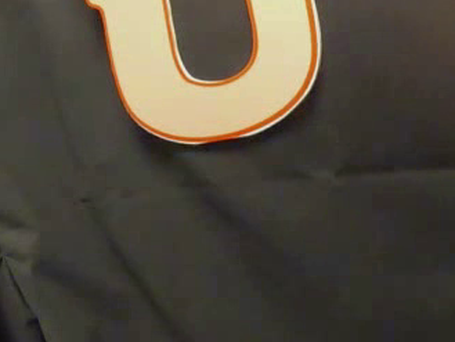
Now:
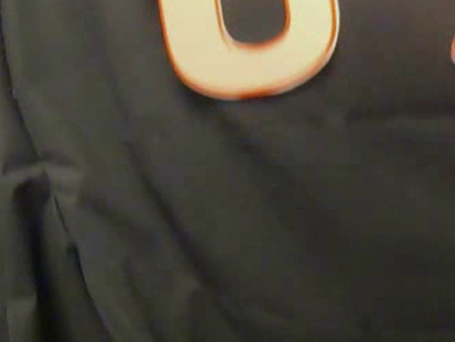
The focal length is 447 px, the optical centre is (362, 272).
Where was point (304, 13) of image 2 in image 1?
[276, 33]
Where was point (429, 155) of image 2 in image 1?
[445, 215]
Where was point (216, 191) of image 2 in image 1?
[187, 257]
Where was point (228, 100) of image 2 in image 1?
[191, 146]
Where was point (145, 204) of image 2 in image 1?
[111, 268]
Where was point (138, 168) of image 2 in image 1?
[99, 227]
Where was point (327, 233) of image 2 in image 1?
[320, 308]
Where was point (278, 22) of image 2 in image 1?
[244, 47]
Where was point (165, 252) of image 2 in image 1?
[139, 321]
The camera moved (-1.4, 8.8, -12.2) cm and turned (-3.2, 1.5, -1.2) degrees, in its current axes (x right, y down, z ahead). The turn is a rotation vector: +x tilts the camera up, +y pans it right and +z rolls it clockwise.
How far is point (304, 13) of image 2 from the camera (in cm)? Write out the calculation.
In image 1: (276, 33)
Lens distortion: too large to triangulate
Depth: about 48.7 cm
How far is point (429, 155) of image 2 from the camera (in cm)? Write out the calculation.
In image 1: (445, 215)
Lens distortion: too large to triangulate
Depth: about 58.5 cm
